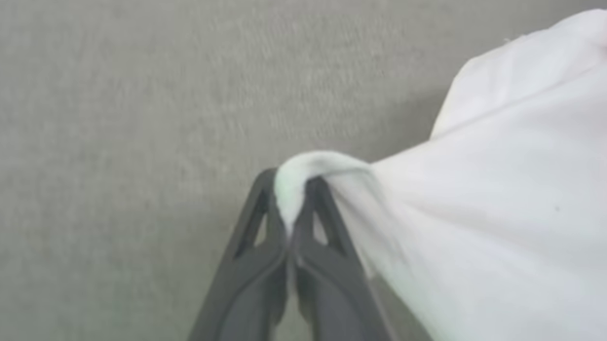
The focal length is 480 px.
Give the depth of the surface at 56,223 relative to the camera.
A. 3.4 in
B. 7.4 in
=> B
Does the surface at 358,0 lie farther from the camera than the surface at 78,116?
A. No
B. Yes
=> B
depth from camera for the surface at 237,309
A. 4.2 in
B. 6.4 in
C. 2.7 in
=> C
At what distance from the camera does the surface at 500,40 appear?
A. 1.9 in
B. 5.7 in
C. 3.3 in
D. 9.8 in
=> D
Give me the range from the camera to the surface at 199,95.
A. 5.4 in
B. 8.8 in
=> B
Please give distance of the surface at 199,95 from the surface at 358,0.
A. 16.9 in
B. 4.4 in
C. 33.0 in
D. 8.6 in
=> B
